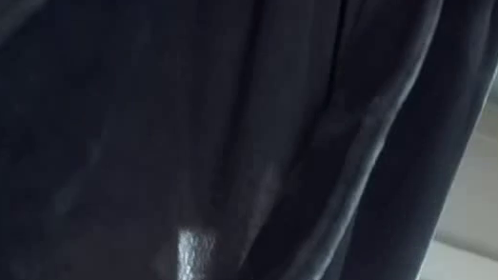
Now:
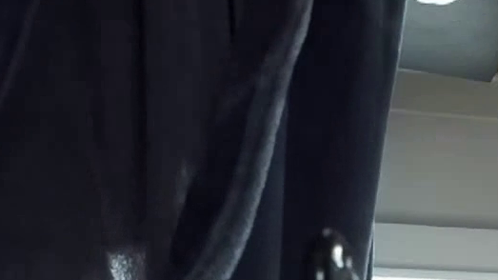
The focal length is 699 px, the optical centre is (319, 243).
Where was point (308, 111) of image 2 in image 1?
[390, 145]
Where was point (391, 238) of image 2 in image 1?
hidden
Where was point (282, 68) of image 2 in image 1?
[388, 111]
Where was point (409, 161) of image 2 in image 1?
hidden
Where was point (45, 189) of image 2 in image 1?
[139, 157]
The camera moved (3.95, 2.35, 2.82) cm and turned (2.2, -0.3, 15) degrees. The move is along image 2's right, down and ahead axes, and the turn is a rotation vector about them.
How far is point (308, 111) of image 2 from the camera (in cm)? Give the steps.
Same point in image 1: (390, 145)
Lens distortion: small
With the camera's turn undone = (390, 145) rotated by (-2.2, 0.3, -15) degrees = (369, 156)
Parallax in x = 369 - 308 = 61 px
Pixels from centre = 369 - 319 = 50 px
Depth = (focal length * move right - pixels from centre * move ahead) / parallax = (699 * 3.95 - 50 * 2.82) / 61 = (2761.05 - 141) / 61 = 2620.05 / 61 = 43.0 cm
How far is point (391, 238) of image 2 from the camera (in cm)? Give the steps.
Same point in image 1: hidden, so can't triangulate
Depth: about 138.7 cm
